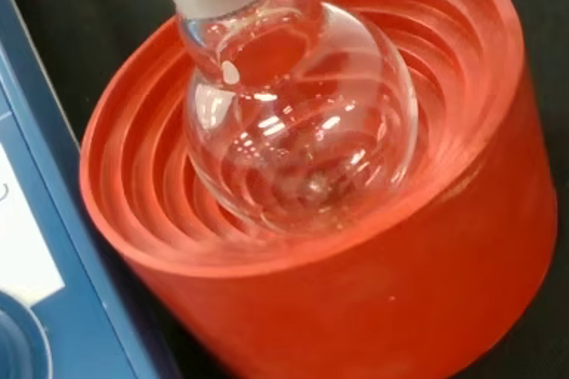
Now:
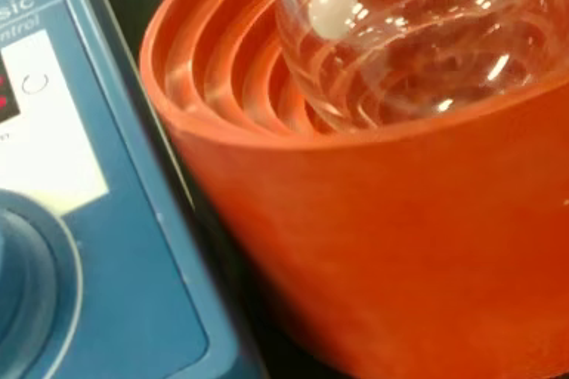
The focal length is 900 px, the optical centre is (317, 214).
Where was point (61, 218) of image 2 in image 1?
[30, 308]
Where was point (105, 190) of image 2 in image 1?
[62, 284]
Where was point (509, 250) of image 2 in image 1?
[356, 330]
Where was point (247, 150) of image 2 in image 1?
[165, 273]
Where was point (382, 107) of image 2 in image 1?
[269, 201]
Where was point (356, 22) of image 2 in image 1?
[244, 148]
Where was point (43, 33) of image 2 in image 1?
out of view
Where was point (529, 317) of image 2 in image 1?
[378, 365]
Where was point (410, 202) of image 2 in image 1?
[282, 307]
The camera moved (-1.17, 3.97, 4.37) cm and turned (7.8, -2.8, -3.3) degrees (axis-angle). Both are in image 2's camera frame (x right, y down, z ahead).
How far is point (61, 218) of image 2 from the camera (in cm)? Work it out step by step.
In image 1: (30, 308)
Lens distortion: small
Corrected for the turn = (30, 308) rotated by (-7.8, 2.8, 3.3) degrees = (63, 416)
Parallax in y = 416 - 218 = 198 px
Pixels from centre = 416 - 214 = 202 px
Depth = (focal length * move down - pixels from centre * move ahead) / parallax = (900 * 3.97 - 202 * 4.37) / 198 = (3573 - 882.74) / 198 = 2690.26 / 198 = 13.6 cm
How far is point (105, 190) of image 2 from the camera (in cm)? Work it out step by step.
In image 1: (62, 284)
Lens distortion: small
Corrected for the turn = (62, 284) rotated by (-7.8, 2.8, 3.3) degrees = (97, 394)
Parallax in y = 394 - 190 = 204 px
Pixels from centre = 394 - 214 = 180 px
Depth = (focal length * move down - pixels from centre * move ahead) / parallax = (900 * 3.97 - 180 * 4.37) / 204 = (3573 - 786.6) / 204 = 2786.4 / 204 = 13.7 cm
